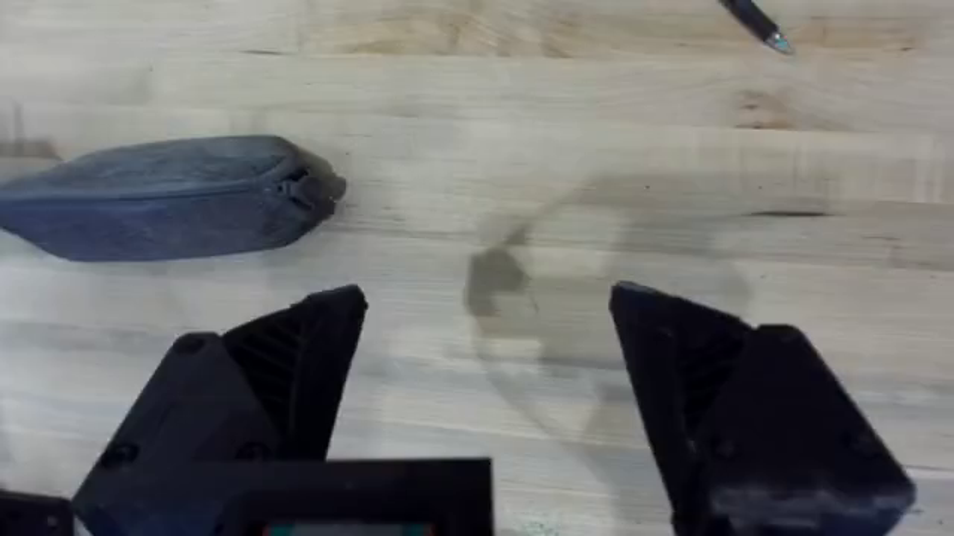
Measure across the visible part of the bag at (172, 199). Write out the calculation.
Physical size ≈ 8.4 cm
Opposite edges: (167, 142), (177, 257)
Size in the image = √((177 - 167)² + (257 - 142)²) = 115 px
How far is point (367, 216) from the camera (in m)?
0.418
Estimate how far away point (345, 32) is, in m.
0.411
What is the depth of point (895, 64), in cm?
36.7
